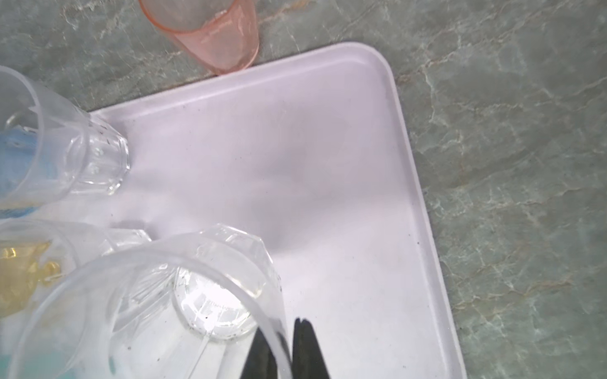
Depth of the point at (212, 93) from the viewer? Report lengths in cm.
23.7

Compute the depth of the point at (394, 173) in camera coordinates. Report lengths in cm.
22.3

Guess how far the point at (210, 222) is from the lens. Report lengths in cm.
23.1

